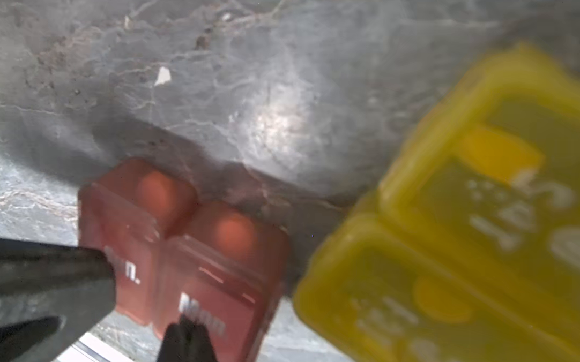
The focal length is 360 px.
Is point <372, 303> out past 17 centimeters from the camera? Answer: no
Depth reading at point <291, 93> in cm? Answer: 8.7 centimeters
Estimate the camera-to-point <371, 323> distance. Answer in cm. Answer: 8.0 centimeters
